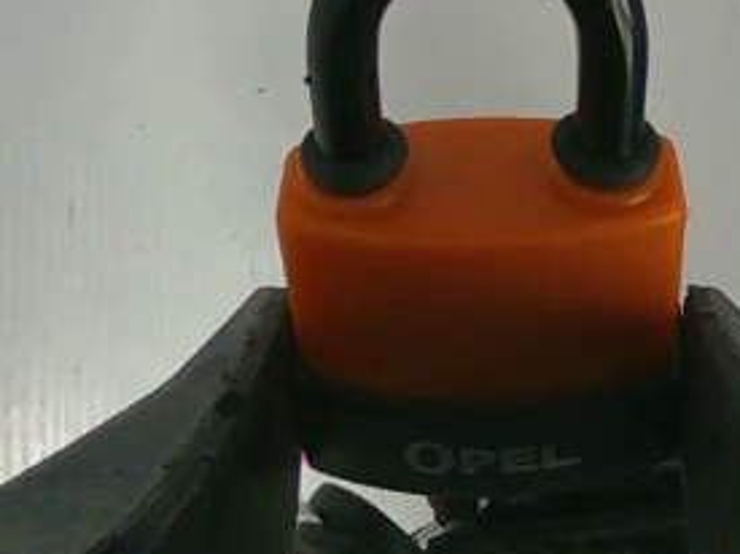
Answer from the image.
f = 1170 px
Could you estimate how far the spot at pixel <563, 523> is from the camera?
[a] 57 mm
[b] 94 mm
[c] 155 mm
c
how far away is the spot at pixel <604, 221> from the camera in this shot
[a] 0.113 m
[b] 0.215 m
a
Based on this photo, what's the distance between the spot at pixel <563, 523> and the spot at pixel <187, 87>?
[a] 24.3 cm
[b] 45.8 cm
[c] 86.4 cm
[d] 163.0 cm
a
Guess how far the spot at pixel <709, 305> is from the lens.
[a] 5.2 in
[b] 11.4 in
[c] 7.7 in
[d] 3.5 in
a
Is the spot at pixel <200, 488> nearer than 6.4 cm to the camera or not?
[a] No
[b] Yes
a
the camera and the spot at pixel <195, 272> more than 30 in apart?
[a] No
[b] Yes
a
